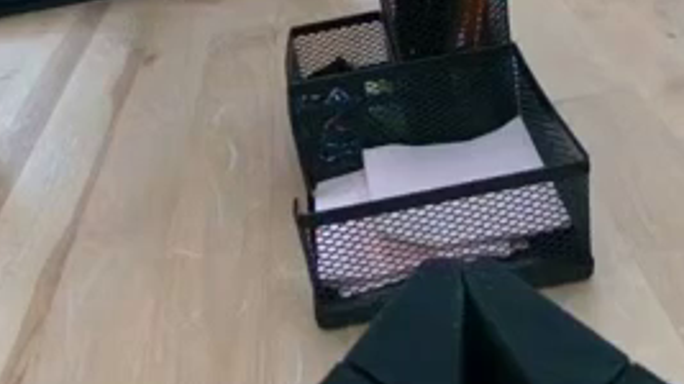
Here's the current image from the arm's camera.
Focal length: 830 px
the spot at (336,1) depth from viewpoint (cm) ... 59.4
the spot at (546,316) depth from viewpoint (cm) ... 8.3
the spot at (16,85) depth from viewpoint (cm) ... 56.9
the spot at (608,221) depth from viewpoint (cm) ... 33.6
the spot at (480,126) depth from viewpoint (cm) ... 37.9
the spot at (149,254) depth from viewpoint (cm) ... 37.6
